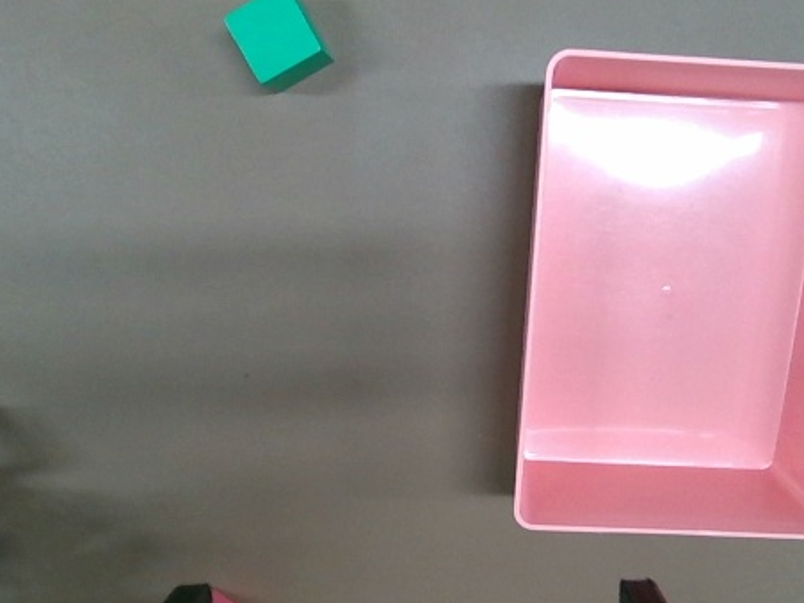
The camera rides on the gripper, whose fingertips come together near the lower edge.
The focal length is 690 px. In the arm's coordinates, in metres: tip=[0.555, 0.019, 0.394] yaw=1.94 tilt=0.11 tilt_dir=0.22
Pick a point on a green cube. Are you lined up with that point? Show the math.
Green cube: pixel (283, 48)
Where the gripper would land: (452, 303)
Offset right in the image ~ -0.108 m
Offset up in the image ~ 0.182 m
Image right, in the arm's axes = (cos(yaw), sin(yaw)) = (cos(1.94), sin(1.94)) = (-0.361, 0.933)
Image up, in the arm's axes = (-sin(yaw), cos(yaw)) = (-0.933, -0.361)
Move = offset right * image right + offset up * image up = -0.108 * (-0.361, 0.933) + 0.182 * (-0.933, -0.361) = (-0.131, -0.166) m
Target = tip + move = (0.555, 0.019) + (-0.131, -0.166) = (0.424, -0.147) m
Distance to move = sqrt((-0.131)**2 + (-0.166)**2) = 0.211 m
Lined up (within 0.02 m)? 0.211 >= 0.02, so no
